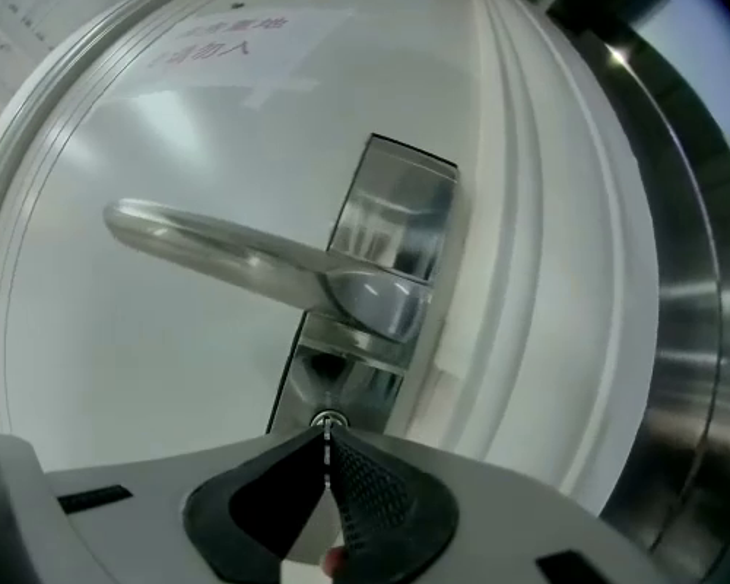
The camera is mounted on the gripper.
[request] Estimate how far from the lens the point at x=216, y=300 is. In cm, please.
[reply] 12.2
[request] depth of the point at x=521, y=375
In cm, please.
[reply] 10.6
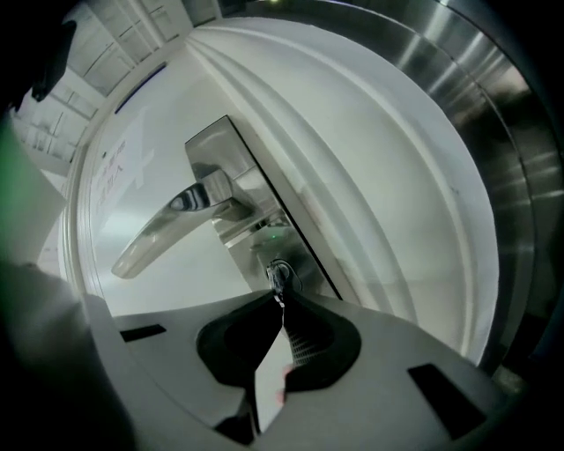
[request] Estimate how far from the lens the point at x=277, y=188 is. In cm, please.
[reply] 12.8
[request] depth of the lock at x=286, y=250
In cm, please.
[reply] 11.3
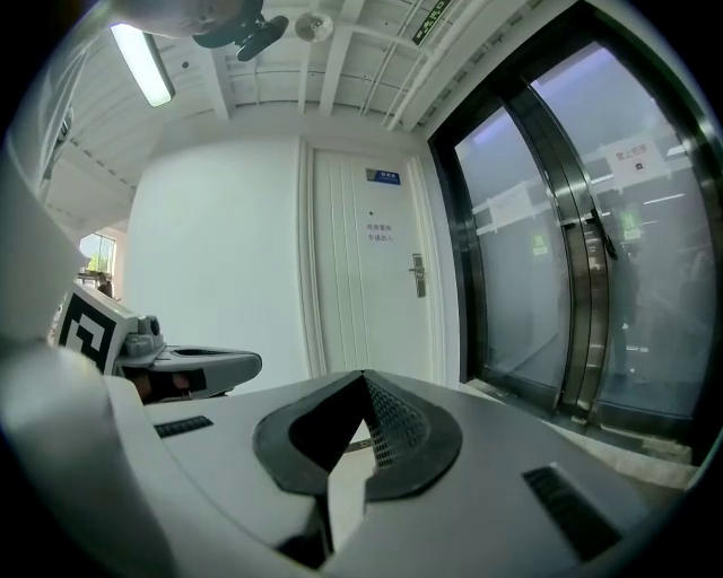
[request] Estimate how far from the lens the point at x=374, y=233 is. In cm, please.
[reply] 115.2
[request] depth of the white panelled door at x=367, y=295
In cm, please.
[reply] 112.0
